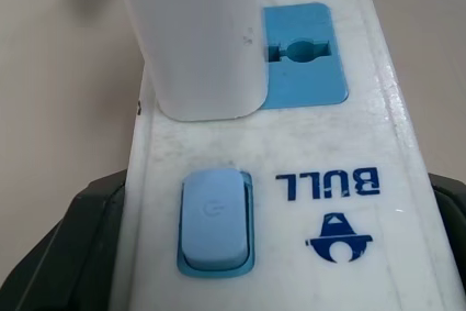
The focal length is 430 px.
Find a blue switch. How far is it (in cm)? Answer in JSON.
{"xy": [217, 195], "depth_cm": 7.7}
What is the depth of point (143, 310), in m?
0.069
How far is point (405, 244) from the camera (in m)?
0.071
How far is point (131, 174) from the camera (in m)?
0.086
